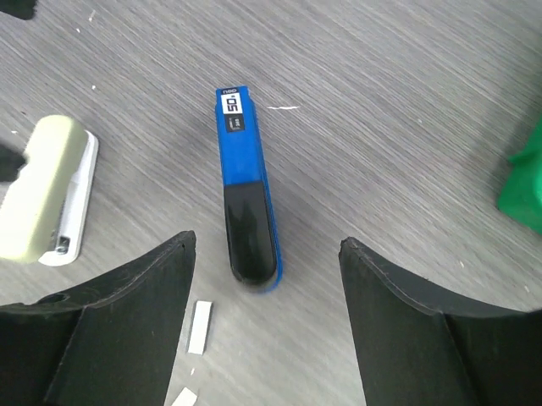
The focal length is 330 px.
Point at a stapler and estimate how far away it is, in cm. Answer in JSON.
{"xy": [44, 206], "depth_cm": 20.8}
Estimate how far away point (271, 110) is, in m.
0.271
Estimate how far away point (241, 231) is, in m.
0.192
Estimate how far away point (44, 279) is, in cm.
24.8
